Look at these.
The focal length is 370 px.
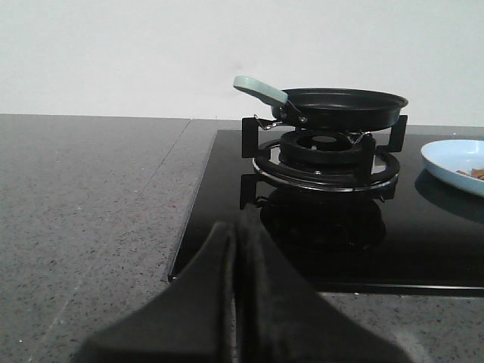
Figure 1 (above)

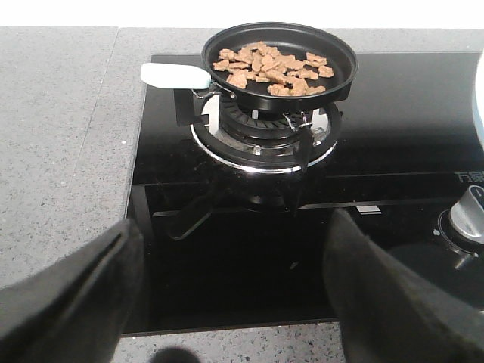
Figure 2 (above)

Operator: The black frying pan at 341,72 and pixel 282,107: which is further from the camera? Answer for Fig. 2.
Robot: The black frying pan at 341,72.
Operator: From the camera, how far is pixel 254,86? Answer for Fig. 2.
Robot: 39.0 cm.
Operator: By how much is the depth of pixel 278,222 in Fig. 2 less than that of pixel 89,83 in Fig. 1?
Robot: 37.0 cm.
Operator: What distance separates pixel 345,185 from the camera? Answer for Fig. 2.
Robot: 38.4 cm.
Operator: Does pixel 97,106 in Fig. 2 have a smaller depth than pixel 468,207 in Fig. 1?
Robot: No.
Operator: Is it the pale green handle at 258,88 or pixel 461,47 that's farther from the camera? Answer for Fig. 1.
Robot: Pixel 461,47.
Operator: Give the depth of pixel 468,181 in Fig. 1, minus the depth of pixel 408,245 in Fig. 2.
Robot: 5.2 cm.
